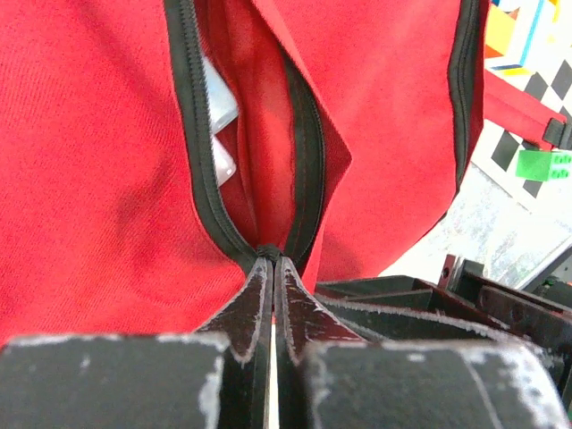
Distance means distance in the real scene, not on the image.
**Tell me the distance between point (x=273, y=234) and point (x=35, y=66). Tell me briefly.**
My estimate is 139 mm.

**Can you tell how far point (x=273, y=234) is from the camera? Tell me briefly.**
It's 226 mm away.

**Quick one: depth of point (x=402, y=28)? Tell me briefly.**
About 242 mm from the camera.

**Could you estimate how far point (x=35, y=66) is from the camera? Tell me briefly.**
I'd estimate 147 mm.

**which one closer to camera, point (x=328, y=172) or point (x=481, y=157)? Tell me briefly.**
Pretty sure it's point (x=328, y=172).

